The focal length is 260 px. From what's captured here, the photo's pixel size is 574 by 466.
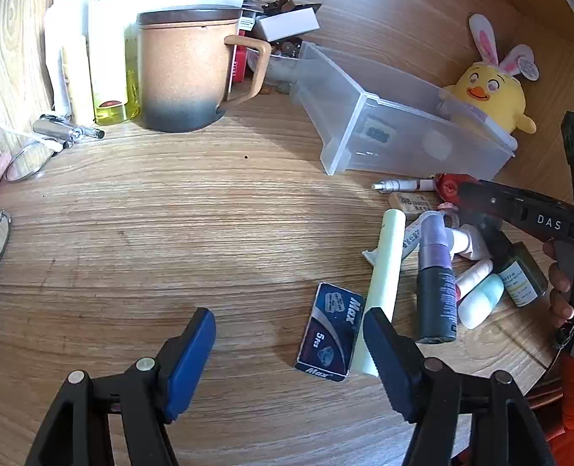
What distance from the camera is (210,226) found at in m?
0.16

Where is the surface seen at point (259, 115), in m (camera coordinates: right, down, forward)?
(-0.030, -0.126, 0.258)

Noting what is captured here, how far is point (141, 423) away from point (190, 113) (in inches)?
8.63

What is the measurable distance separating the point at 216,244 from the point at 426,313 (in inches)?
5.10

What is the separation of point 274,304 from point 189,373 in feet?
0.23

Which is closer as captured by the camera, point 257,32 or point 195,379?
point 195,379

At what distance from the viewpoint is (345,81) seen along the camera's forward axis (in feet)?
0.56

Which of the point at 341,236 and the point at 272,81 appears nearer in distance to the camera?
the point at 341,236

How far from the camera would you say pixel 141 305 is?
0.12 m

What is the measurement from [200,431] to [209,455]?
0.01 meters

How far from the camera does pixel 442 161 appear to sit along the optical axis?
9.01 inches

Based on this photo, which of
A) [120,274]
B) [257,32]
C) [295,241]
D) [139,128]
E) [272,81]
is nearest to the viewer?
[120,274]

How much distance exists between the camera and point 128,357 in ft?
0.33

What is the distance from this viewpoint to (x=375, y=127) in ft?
0.60

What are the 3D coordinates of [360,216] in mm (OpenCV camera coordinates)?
(56, -13, 192)

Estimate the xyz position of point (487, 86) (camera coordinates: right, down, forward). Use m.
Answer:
(0.347, -0.262, 0.298)

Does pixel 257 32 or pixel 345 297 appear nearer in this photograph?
pixel 345 297

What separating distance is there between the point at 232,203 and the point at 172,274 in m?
0.07

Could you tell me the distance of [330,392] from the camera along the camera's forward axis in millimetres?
111

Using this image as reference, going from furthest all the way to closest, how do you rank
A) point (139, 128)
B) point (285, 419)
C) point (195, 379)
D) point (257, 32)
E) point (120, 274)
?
point (257, 32) → point (139, 128) → point (120, 274) → point (285, 419) → point (195, 379)

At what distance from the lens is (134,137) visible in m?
0.20

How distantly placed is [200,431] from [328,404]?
0.208 ft

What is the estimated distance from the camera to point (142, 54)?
0.15 metres
